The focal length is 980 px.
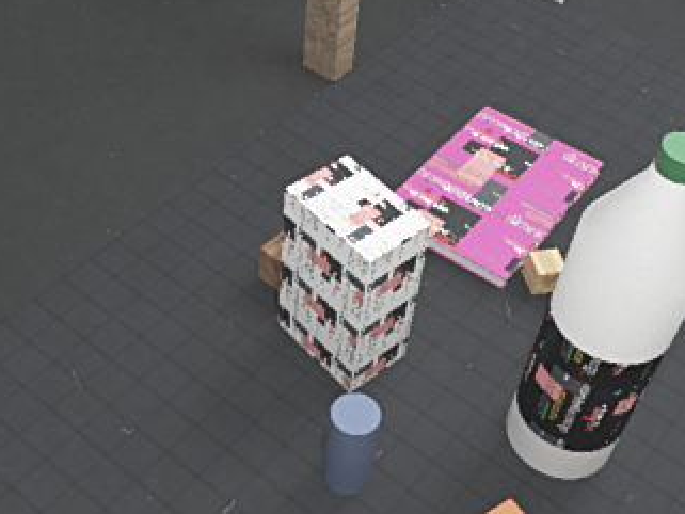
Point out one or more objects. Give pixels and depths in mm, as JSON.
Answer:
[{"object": "box", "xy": [351, 269], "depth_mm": 727}, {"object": "bottle", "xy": [613, 312], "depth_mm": 637}, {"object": "cylinder", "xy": [351, 442], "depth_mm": 701}]

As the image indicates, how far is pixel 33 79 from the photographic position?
8.180 ft

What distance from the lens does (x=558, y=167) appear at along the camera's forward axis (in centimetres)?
101.8

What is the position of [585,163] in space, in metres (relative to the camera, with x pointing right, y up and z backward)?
(0.254, 0.098, -1.026)

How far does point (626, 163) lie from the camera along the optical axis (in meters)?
1.054

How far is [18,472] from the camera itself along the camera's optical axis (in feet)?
2.451

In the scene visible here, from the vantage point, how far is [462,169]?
1004mm

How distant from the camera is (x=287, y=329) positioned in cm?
85.9

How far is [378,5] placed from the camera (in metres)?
2.847

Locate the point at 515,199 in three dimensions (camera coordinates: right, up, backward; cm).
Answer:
(17.3, 5.7, -98.0)

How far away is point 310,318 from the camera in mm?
815
